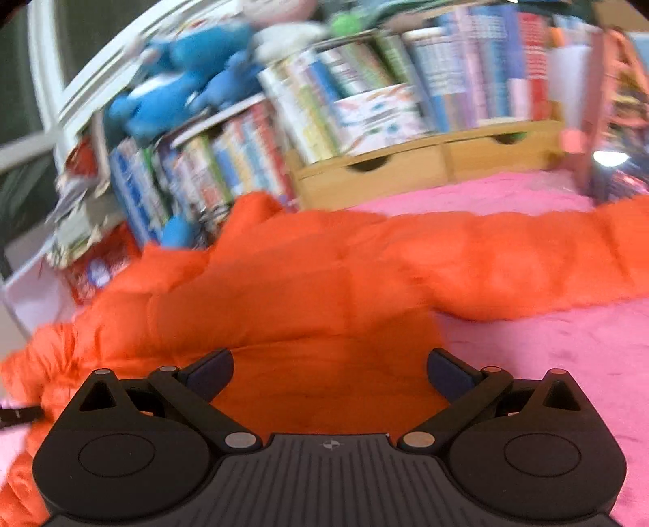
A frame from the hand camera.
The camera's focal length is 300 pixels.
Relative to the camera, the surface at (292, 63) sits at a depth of 0.429 m.
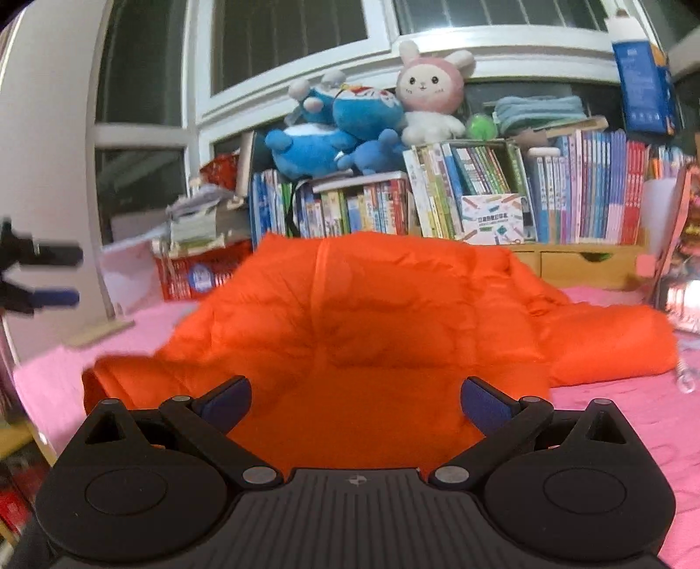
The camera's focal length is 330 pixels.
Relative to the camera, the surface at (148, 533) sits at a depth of 0.034 m.
